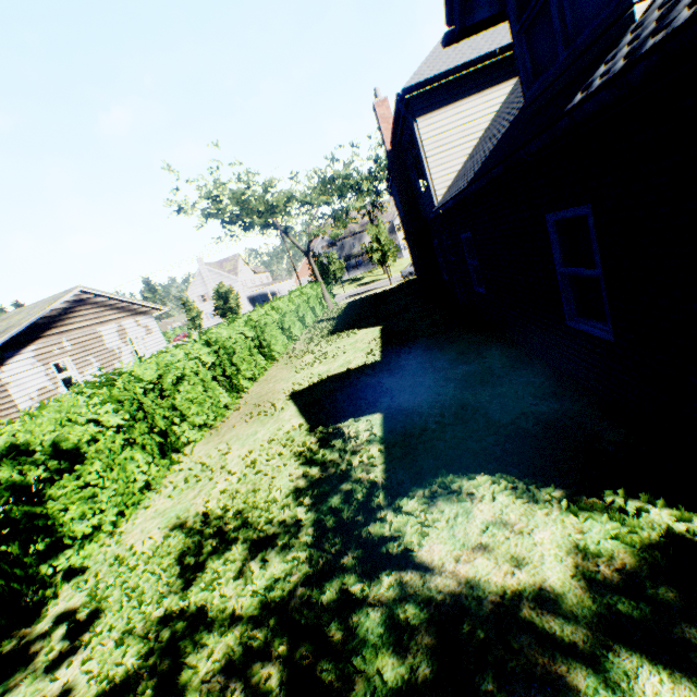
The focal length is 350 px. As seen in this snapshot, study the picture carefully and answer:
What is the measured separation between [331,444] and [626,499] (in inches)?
168

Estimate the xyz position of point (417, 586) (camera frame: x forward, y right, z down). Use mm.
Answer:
(2988, 593, 2040)

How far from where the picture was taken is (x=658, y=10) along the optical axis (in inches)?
97.4

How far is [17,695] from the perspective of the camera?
354 cm

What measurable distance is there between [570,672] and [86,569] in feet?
20.6

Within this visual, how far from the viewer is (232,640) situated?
3.21 meters

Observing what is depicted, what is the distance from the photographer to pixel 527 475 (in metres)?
3.81

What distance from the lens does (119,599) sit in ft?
14.4

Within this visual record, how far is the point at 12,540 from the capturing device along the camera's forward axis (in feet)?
15.8

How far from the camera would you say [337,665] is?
2.59 meters

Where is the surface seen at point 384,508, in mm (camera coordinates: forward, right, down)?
(4242, 444, 1942)

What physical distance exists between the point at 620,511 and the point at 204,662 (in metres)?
3.78

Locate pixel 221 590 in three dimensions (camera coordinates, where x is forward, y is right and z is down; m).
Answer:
(3.89, -1.42, 2.71)

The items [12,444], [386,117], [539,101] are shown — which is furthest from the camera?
[386,117]

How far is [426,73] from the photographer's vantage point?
10203mm

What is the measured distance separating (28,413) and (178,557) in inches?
188

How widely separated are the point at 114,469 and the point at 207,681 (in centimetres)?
513

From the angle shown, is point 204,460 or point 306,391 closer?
point 204,460

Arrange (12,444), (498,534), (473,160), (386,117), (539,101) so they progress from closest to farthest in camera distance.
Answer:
(498,534), (539,101), (12,444), (473,160), (386,117)

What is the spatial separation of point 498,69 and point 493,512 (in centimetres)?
1203

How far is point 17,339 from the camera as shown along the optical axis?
14750 millimetres

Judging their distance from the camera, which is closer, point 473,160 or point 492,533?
point 492,533

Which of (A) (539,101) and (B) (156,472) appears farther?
(B) (156,472)
